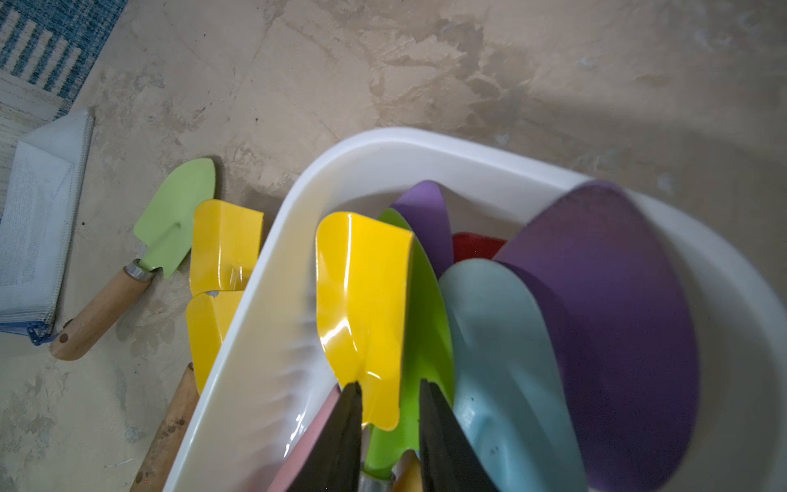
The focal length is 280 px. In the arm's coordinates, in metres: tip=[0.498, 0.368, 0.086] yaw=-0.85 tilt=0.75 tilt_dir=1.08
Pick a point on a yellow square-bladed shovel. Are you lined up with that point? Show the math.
Yellow square-bladed shovel: pixel (361, 289)
Going straight down, the gripper lands at: (398, 394)
Offset right in the picture ≈ -0.013 m
Offset up in the picture ≈ 0.035 m
Picture right, in the arm's axes = (cos(yaw), sin(yaw)) = (cos(-0.85), sin(-0.85)) = (0.660, -0.751)
Picture up, in the arm's axes = (-sin(yaw), cos(yaw)) = (0.751, 0.660)
Move = offset right × picture right + offset up × picture up = -0.013 × (0.660, -0.751) + 0.035 × (0.751, 0.660) = (0.018, 0.033) m
Goal = tip + move = (0.498, 0.368) + (0.018, 0.033) = (0.516, 0.401) m
Length of the move = √(0.018² + 0.033²) = 0.038 m
Lined up (within 0.02 m)? 0.038 ≥ 0.02, so no
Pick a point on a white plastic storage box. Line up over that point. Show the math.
White plastic storage box: pixel (383, 148)
Going straight down, the gripper lands at: (398, 394)
Offset right in the picture ≈ -0.002 m
Offset up in the picture ≈ 0.087 m
Picture right, in the arm's axes = (cos(yaw), sin(yaw)) = (cos(-0.85), sin(-0.85)) = (0.660, -0.751)
Picture up, in the arm's axes = (-sin(yaw), cos(yaw)) = (0.751, 0.660)
Move = offset right × picture right + offset up × picture up = -0.002 × (0.660, -0.751) + 0.087 × (0.751, 0.660) = (0.064, 0.059) m
Goal = tip + move = (0.498, 0.368) + (0.064, 0.059) = (0.562, 0.427) m
Length of the move = √(0.064² + 0.059²) = 0.087 m
Lined up already (within 0.02 m)? 0.087 ≥ 0.02, so no
